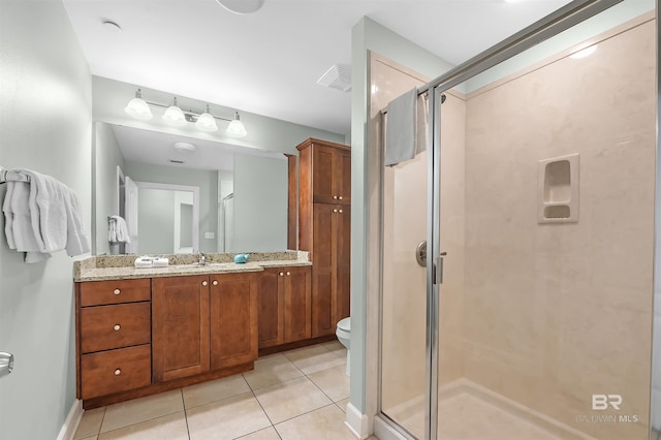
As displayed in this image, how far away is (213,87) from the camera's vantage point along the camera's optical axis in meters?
2.48

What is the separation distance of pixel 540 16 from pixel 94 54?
296 centimetres

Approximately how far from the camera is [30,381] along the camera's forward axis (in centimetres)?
116

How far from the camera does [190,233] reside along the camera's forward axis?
2691 mm

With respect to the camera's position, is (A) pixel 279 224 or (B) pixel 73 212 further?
(A) pixel 279 224

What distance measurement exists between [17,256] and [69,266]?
73 centimetres

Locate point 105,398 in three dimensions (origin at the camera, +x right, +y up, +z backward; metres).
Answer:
(-1.51, -1.20, -1.91)

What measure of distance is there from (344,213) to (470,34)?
185 cm

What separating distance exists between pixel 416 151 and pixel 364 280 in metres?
0.79

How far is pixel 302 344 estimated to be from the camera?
294 cm

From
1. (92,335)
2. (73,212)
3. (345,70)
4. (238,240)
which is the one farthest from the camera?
(238,240)

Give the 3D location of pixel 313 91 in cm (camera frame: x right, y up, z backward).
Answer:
(-15, 117, -257)

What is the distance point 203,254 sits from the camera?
2703 millimetres

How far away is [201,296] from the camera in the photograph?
7.13ft

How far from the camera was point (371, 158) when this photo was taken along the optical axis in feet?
5.61

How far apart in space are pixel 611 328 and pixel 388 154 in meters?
1.50

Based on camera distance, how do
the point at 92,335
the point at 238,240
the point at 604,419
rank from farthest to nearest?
the point at 238,240 > the point at 92,335 > the point at 604,419

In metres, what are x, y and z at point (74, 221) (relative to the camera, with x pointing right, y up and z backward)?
(-1.16, -0.01, -1.28)

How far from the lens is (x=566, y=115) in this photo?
1.68 metres

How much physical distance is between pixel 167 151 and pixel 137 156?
0.24 metres

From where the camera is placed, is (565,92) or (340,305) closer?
(565,92)

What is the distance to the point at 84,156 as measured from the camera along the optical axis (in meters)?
1.99

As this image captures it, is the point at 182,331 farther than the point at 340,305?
No
